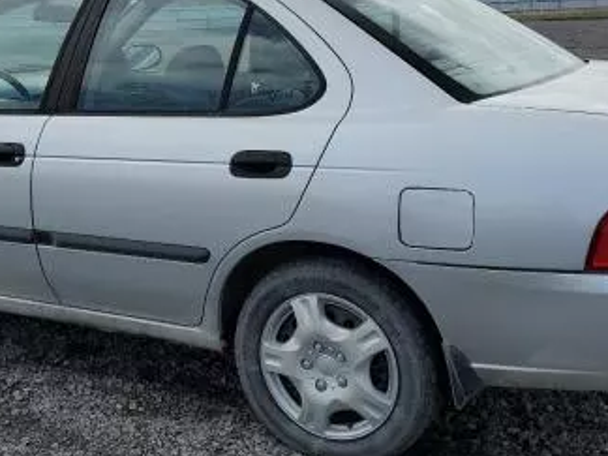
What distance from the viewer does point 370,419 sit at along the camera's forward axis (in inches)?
120

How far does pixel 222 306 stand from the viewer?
3250mm

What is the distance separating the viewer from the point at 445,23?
3.43m

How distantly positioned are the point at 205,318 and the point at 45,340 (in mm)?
1254

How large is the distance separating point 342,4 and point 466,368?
122cm

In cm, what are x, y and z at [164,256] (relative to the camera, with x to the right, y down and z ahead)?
(-47, 9, 325)

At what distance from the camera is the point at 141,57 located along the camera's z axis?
3415mm

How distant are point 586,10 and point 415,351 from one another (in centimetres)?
4878

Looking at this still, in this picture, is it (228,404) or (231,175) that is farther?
(228,404)

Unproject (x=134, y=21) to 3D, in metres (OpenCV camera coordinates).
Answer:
(-0.61, -0.74, 3.48)

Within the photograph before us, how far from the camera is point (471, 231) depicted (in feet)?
8.94

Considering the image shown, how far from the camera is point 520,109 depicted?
283 centimetres

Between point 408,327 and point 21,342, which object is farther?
point 21,342

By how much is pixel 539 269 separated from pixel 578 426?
94 centimetres

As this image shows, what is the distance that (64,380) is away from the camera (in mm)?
3819

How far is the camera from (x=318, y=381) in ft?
10.2

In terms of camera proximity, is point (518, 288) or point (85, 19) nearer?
point (518, 288)

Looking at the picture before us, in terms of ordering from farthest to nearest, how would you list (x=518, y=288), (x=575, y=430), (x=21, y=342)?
1. (x=21, y=342)
2. (x=575, y=430)
3. (x=518, y=288)

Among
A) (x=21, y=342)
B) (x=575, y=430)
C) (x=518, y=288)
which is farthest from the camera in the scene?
(x=21, y=342)

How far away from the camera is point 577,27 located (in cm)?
3372

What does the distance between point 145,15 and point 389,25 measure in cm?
91

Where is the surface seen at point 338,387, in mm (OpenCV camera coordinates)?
(106, 496, 3075)

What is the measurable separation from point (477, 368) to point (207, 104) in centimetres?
120
